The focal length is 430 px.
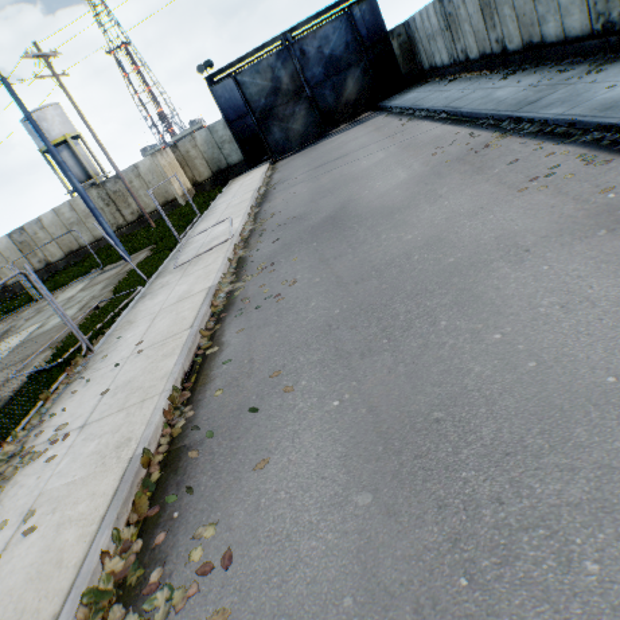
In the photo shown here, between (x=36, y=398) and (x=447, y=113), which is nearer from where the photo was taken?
(x=36, y=398)

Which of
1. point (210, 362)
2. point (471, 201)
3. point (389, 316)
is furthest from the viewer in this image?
point (471, 201)

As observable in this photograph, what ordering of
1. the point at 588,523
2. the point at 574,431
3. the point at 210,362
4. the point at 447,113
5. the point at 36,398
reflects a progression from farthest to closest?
1. the point at 447,113
2. the point at 36,398
3. the point at 210,362
4. the point at 574,431
5. the point at 588,523

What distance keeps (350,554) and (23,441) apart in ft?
19.1

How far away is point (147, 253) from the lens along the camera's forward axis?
17.8 metres

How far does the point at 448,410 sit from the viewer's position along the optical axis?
12.2 feet

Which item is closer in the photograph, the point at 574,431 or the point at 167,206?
the point at 574,431

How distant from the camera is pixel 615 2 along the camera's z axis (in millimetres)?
9785

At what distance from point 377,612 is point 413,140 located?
44.1 ft

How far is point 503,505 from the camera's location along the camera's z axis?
2873mm

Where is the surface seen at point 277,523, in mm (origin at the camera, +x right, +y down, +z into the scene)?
(-267, 1709, 3522)

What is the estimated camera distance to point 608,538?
8.12 feet

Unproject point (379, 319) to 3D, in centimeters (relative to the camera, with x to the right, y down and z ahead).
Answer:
(87, 10, 545)

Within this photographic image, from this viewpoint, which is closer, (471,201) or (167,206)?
(471,201)

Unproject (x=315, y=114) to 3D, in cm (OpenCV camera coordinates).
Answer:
(30, -1259, 2721)

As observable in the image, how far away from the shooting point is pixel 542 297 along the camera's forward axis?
442 centimetres

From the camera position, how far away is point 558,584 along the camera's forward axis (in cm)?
240

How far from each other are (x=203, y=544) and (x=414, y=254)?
15.5 ft

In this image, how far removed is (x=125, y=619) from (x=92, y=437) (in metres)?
2.90

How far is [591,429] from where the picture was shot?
3039 mm

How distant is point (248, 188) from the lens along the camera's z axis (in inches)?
803

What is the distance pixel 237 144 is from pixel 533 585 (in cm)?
2882

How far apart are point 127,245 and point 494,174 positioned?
59.6 feet
